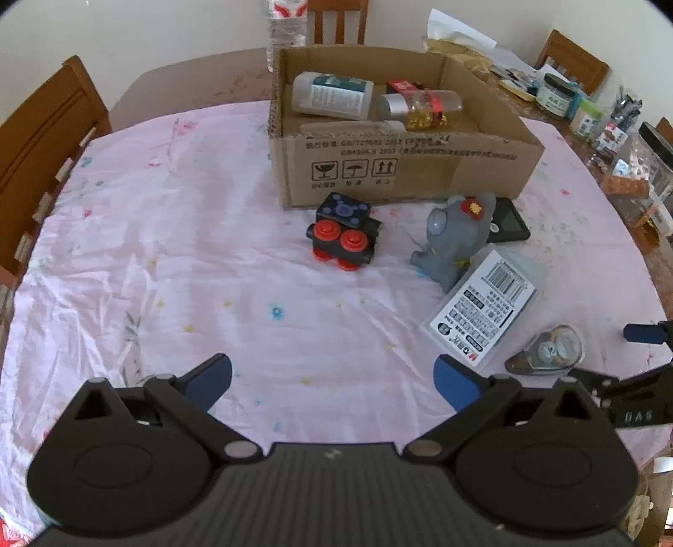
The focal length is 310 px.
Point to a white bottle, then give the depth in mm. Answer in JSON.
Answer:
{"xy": [332, 95], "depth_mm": 283}

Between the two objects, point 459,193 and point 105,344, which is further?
point 459,193

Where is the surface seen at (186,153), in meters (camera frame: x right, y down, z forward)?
(-0.165, -0.146, 0.307)

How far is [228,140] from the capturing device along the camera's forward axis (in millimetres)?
319

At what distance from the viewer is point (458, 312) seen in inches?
8.13

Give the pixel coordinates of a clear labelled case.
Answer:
[484,312]

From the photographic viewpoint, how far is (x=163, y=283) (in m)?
0.223

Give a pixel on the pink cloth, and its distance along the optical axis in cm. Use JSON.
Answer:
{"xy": [168, 253], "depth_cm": 23.7}

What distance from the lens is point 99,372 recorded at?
18.2cm

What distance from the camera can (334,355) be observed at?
0.675ft

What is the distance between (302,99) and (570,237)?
1.088 feet

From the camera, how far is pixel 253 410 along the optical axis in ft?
0.602

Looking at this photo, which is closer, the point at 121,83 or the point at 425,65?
the point at 425,65

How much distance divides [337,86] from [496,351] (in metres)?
0.290

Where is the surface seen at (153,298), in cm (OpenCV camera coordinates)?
(-14.0, 1.2, 21.6)

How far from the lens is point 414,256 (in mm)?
242

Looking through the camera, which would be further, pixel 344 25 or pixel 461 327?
pixel 344 25

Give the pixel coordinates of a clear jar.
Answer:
(421, 107)

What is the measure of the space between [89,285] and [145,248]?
0.065m

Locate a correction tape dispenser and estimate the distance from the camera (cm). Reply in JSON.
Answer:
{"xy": [547, 351], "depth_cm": 20.3}

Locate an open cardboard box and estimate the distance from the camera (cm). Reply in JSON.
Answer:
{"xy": [404, 168], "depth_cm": 24.0}

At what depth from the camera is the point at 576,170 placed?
1.141ft

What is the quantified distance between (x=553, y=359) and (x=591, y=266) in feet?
0.473
